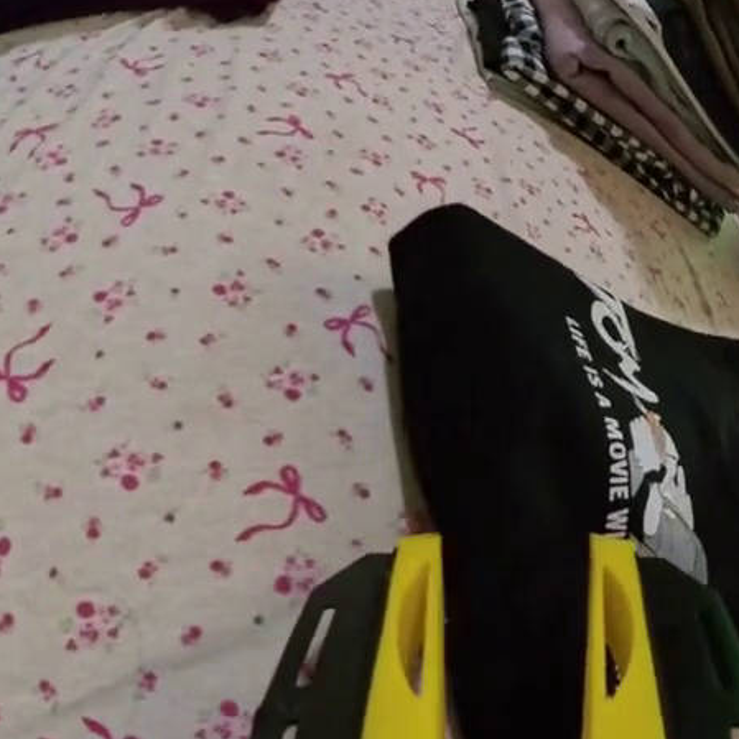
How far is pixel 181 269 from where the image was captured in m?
0.216

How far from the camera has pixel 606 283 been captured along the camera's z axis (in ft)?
1.160

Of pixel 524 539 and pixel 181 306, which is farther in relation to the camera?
pixel 181 306

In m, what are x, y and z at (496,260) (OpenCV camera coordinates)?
(0.057, -0.054, 0.221)

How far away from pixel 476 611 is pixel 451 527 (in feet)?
0.120

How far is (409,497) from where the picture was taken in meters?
0.197

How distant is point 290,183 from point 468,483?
0.195 meters

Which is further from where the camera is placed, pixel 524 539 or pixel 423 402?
pixel 423 402

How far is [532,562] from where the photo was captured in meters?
0.166

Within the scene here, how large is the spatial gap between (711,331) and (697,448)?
223mm

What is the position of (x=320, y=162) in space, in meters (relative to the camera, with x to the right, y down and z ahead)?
(-0.035, -0.128, 0.290)

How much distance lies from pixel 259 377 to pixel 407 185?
17.6 cm

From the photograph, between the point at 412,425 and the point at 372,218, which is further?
the point at 372,218

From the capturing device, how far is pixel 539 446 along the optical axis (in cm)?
18.9

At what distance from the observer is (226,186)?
25.3cm

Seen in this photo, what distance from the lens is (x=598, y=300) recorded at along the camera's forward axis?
260 mm

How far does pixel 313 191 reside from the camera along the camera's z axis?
0.896 ft

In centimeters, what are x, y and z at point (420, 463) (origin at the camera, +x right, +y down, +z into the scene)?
(2.2, 4.1, 20.4)

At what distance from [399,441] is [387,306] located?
2.94 inches

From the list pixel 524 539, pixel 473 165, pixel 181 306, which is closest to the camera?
pixel 524 539

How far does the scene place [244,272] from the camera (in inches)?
8.98

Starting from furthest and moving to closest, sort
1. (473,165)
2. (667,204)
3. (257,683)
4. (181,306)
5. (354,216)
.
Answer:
(667,204) → (473,165) → (354,216) → (181,306) → (257,683)

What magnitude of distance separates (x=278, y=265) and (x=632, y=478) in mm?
201
